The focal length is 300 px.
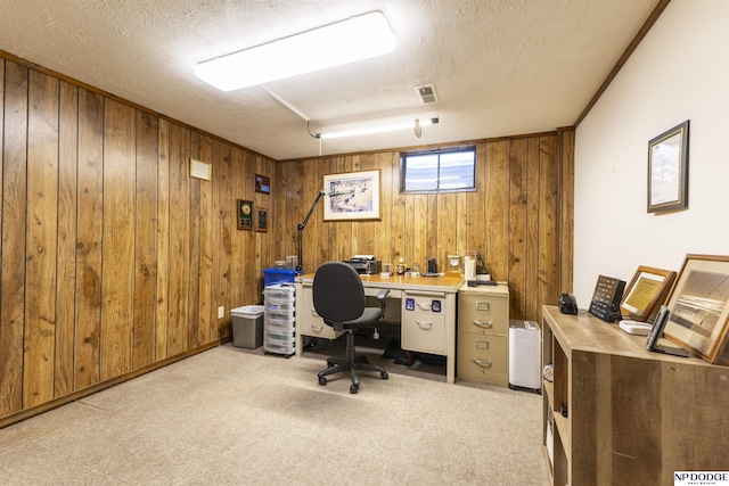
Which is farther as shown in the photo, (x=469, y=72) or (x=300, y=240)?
(x=300, y=240)

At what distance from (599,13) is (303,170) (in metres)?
3.42

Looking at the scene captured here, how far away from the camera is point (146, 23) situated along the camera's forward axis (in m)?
1.60

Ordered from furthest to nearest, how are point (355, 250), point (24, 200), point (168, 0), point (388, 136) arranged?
point (355, 250)
point (388, 136)
point (24, 200)
point (168, 0)

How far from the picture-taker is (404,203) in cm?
371

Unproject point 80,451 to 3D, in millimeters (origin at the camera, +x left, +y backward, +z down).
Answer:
(1601, -1690, 1174)

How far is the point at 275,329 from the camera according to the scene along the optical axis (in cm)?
322

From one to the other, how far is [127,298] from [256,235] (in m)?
1.68

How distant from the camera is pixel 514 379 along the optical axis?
247 centimetres

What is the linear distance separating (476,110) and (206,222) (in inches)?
116

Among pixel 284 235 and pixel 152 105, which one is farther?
pixel 284 235

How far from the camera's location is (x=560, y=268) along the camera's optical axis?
3.01 meters

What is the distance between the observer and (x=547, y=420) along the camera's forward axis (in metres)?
1.72

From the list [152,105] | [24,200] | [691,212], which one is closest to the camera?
[691,212]

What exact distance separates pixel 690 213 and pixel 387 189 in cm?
281

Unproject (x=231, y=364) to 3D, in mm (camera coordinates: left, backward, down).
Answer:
(1295, -2928, 1189)

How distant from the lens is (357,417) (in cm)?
205

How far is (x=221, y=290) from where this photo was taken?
348 centimetres

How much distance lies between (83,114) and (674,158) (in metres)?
3.63

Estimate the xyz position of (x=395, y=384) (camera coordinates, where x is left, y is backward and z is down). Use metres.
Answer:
(-0.27, -2.54, 1.20)

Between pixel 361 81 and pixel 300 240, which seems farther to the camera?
pixel 300 240

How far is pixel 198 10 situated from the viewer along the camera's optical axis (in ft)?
4.97

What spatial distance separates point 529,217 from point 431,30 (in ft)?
7.50
